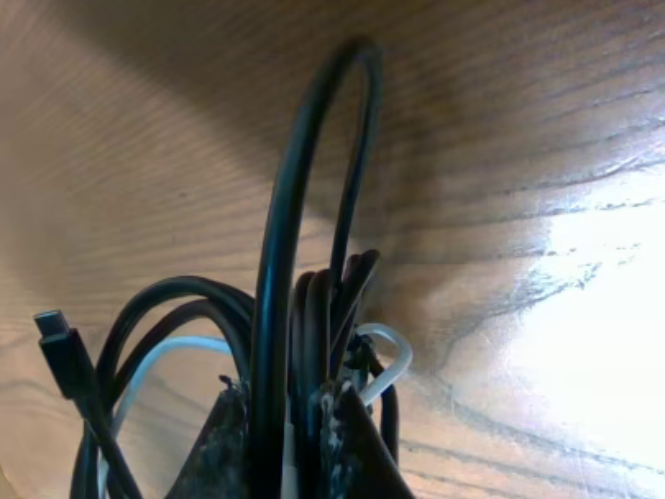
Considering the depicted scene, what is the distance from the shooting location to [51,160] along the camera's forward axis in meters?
0.294

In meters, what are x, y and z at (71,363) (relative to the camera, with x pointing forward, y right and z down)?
(0.129, -0.066, 0.029)

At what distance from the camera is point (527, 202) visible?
0.507 feet

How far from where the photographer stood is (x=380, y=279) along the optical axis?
0.640 feet

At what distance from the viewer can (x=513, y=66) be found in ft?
0.464

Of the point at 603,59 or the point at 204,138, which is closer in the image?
the point at 603,59

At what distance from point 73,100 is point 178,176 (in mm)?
79

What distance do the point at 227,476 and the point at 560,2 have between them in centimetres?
12.6

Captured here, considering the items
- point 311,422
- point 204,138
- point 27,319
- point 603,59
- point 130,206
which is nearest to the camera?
point 311,422

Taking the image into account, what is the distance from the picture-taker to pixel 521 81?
142 millimetres

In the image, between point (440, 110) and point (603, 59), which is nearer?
point (603, 59)

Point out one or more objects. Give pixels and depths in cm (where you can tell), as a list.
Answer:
- small black plug [58,340]: 12.6 cm
- white cable [403,353]
- black cable [281,245]

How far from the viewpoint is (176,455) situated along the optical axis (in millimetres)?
361

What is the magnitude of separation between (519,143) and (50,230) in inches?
11.79

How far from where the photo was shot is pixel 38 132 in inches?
11.39

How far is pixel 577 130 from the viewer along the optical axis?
14.0cm

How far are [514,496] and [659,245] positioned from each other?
0.111 metres

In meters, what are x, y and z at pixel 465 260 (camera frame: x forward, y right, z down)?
(0.173, 0.041, 0.003)
